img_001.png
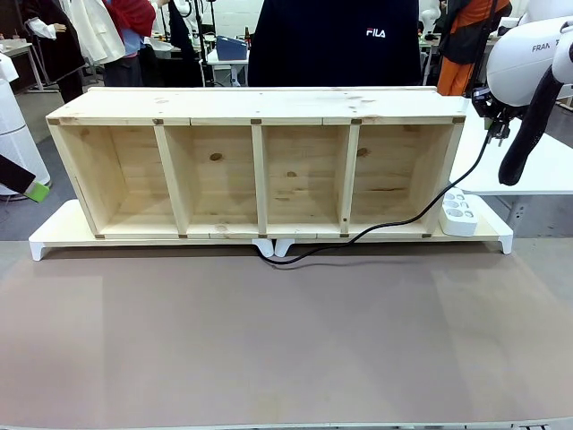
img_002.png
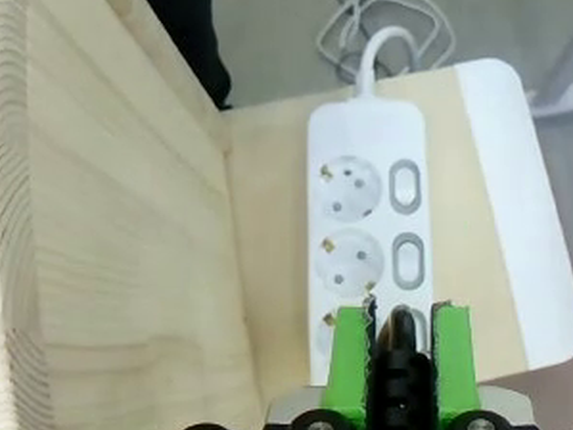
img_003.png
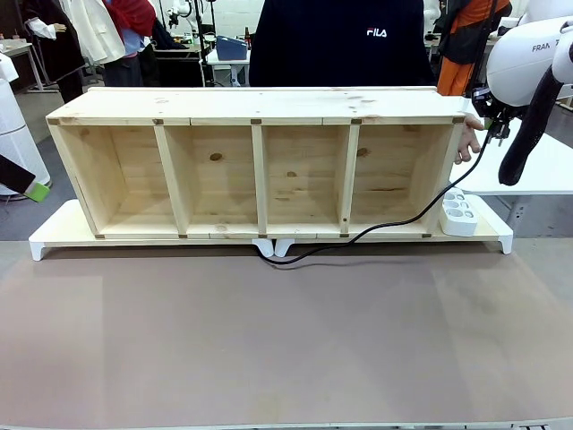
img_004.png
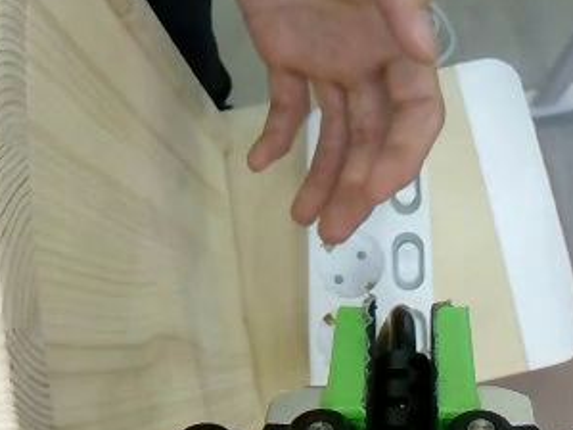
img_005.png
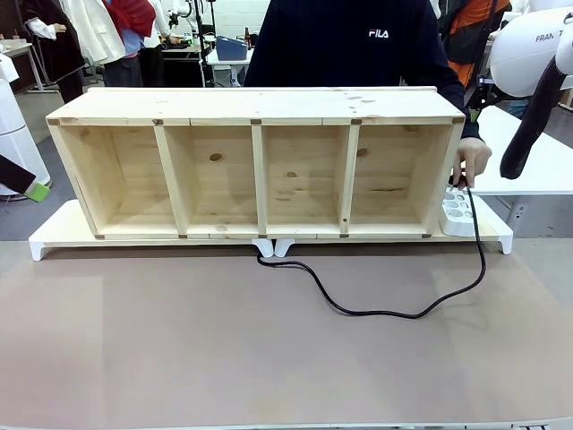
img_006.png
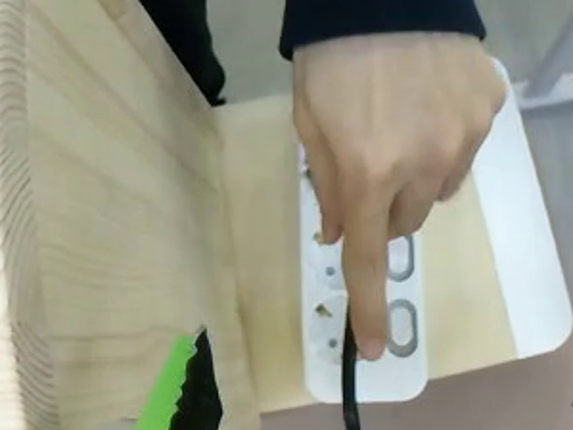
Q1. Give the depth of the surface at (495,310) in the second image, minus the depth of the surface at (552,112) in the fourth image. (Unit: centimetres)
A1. -98.3 cm

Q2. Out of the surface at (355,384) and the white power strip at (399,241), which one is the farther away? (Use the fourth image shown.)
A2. The white power strip at (399,241)

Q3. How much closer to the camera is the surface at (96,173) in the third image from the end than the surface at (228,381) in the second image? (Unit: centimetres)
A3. 13.2 cm

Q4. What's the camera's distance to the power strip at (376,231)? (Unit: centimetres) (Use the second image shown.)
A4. 38.1 cm

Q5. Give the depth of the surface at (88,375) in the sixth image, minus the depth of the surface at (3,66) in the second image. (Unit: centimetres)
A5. 2.9 cm

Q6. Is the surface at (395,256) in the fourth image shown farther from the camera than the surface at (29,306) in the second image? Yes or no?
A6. Yes

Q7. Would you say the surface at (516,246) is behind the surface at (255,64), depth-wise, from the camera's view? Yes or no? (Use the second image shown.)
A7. No

